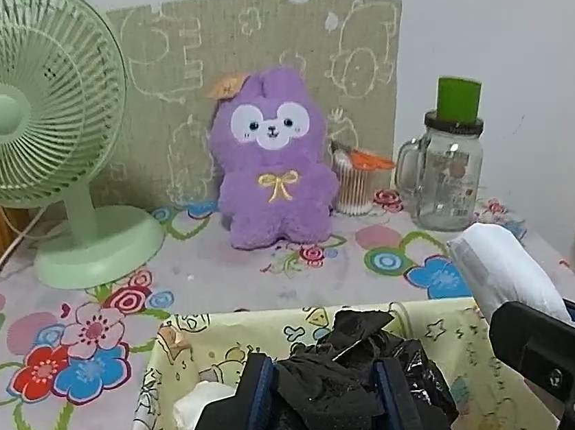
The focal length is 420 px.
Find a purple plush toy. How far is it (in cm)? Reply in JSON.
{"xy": [266, 142], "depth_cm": 45.6}
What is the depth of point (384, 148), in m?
0.60
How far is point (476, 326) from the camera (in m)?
0.24
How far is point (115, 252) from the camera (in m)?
0.43
